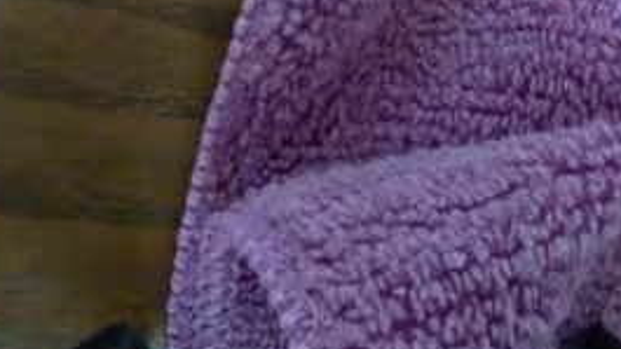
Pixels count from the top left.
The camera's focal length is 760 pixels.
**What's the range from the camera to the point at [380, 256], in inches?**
approximately 3.1 in

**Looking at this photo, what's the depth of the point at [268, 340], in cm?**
approximately 9.6 cm

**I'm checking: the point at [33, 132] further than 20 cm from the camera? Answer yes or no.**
no

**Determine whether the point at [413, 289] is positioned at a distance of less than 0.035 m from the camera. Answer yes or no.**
no

